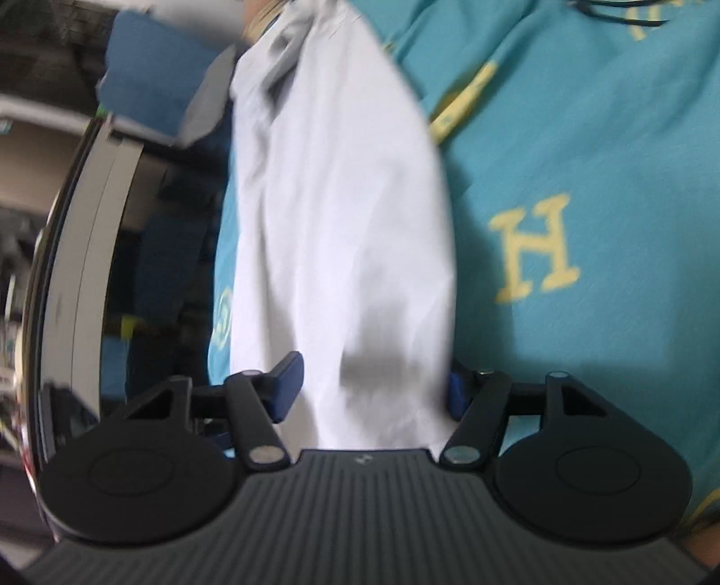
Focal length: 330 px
Operator: Who's farther from the camera here, the spot at (447, 457) or the spot at (470, 77)?
Robot: The spot at (470, 77).
Operator: What's the distance between the spot at (551, 251) and the spot at (470, 77)?
Robot: 131 mm.
Operator: Is the spot at (327, 54) or the spot at (551, 251) the nearer one?
Robot: The spot at (551, 251).
Operator: Which sits closer to the camera, the spot at (322, 562) or the spot at (480, 75), in this frame?
Robot: The spot at (322, 562).
Operator: The spot at (350, 204) is how far from the camera?
Robot: 224 mm.
Operator: What's the spatial distance between the spot at (447, 457) and the spot at (480, 75)?
Robot: 213 mm.
